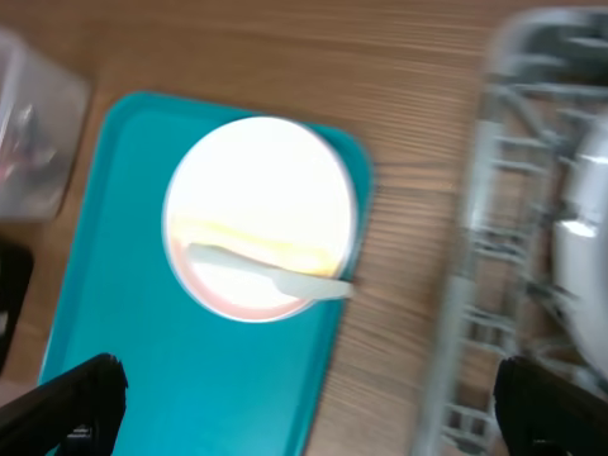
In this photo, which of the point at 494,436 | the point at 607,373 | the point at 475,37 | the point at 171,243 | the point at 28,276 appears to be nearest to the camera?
the point at 607,373

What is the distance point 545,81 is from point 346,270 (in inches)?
8.39

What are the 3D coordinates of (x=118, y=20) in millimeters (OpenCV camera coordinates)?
(-213, -238, 470)

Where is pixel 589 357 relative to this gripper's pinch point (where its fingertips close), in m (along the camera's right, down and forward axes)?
(0.162, 0.040, 0.136)

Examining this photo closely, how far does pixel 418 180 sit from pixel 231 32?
9.70 inches

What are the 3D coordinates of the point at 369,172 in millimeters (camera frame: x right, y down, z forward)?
(56, -47, 354)

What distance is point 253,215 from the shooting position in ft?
1.29

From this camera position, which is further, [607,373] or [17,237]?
[17,237]

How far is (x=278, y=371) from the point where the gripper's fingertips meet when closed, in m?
0.30

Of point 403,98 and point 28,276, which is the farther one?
point 28,276

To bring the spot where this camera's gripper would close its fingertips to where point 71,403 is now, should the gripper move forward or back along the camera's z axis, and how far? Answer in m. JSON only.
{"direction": "back", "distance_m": 0.020}

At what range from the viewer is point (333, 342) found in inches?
14.39

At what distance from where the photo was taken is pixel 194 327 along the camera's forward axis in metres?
0.41

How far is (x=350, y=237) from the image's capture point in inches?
13.91

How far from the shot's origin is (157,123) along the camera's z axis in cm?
44.1

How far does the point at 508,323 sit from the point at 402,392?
10.5 centimetres

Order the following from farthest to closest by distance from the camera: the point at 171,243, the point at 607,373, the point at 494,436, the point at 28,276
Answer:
the point at 28,276 → the point at 171,243 → the point at 494,436 → the point at 607,373

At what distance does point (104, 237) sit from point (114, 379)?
15.92 inches

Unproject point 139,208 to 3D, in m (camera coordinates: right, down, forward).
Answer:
(-0.175, -0.021, 0.442)

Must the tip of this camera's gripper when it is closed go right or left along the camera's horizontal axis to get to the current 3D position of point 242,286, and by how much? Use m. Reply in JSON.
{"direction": "left", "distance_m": 0.059}

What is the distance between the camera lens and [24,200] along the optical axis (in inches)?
17.02

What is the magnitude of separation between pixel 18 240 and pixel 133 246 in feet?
0.57

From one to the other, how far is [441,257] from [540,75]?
0.510 ft

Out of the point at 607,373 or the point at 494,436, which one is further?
the point at 494,436

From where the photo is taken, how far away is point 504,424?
3.57 inches

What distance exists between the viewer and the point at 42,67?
1.321ft

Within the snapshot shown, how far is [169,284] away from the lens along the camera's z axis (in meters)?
0.42
